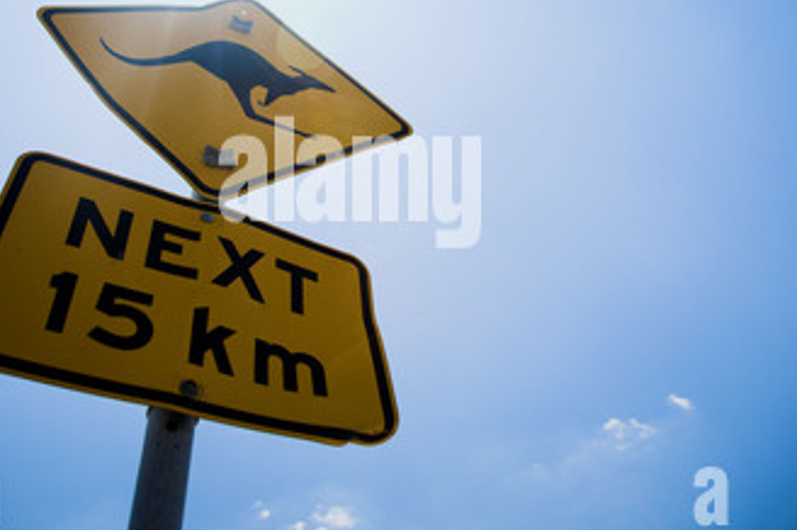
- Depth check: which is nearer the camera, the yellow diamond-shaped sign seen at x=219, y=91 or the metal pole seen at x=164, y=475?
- The metal pole.
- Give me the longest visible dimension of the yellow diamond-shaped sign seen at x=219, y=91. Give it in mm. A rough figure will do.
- 843 mm.
